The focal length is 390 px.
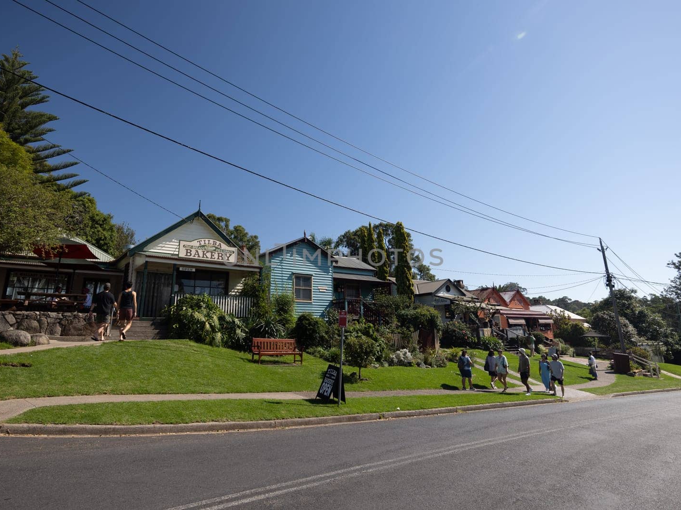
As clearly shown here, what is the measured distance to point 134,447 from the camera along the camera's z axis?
5988 mm

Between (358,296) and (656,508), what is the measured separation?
954 inches

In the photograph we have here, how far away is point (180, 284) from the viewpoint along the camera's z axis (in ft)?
69.1

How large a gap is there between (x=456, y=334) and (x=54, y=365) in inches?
952

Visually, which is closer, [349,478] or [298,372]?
[349,478]

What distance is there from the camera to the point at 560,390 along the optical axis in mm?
18498

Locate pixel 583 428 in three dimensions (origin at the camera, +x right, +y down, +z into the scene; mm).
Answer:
(5608, 4009, 9230)

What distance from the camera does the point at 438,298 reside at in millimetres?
34307

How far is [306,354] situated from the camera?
17948 millimetres

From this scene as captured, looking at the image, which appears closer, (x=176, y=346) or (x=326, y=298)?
(x=176, y=346)

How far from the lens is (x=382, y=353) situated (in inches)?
728

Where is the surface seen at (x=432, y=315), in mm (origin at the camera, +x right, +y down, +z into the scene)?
(5856, 3907, 25319)

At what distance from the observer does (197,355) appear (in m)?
13.5

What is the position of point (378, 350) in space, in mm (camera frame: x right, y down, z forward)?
(1708, 4293, 17731)

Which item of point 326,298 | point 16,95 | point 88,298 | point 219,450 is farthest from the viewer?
point 16,95

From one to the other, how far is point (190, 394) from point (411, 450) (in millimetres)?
6026

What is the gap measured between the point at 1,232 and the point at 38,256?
13.0 ft

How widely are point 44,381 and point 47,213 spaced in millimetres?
9837

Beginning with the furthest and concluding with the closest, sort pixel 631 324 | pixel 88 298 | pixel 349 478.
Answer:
pixel 631 324
pixel 88 298
pixel 349 478

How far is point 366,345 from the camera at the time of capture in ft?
47.8

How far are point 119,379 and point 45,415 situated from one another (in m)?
3.16

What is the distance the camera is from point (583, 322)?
54121 millimetres

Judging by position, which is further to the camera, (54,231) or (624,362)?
(624,362)
